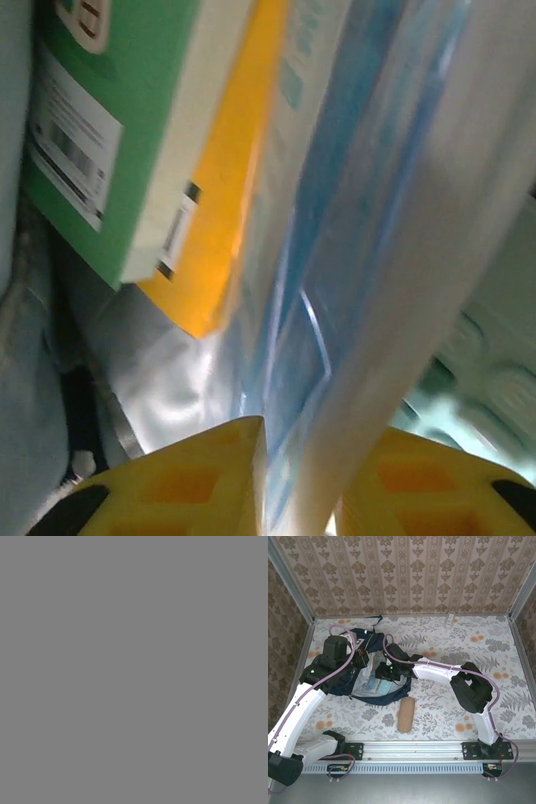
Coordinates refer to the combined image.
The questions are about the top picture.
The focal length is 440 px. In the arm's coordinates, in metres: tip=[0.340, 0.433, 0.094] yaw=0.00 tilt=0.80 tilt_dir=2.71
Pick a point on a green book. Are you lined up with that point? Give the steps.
Green book: pixel (99, 124)
Going straight down, the gripper lands at: (296, 433)
Offset right in the image ≈ -0.072 m
Offset up in the image ≈ 0.074 m
Image right, in the arm's axes = (cos(yaw), sin(yaw)) = (cos(0.00), sin(0.00)) = (1.000, 0.000)
Image up, in the arm's axes = (-sin(yaw), cos(yaw)) = (0.000, 1.000)
Move = offset right * image right + offset up * image up = -0.072 * (1.000, 0.000) + 0.074 * (0.000, 1.000) = (-0.072, 0.074) m
Target = tip + move = (0.340, 0.433) + (-0.072, 0.074) = (0.268, 0.507) m
Length of the move = sqrt((-0.072)^2 + 0.074^2) = 0.103 m
Lined up (within 0.02 m)? 0.103 >= 0.02, so no
